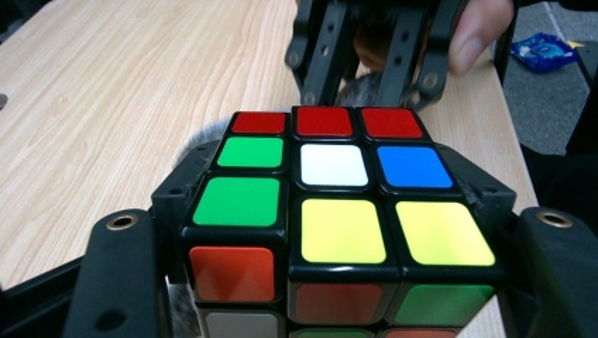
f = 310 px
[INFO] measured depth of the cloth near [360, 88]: 143mm
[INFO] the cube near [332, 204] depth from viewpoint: 73mm
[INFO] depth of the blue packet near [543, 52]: 1146mm
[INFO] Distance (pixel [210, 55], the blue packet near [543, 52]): 1343mm
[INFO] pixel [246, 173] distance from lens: 78mm
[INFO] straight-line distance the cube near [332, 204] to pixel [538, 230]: 43mm
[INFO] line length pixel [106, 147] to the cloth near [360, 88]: 239mm
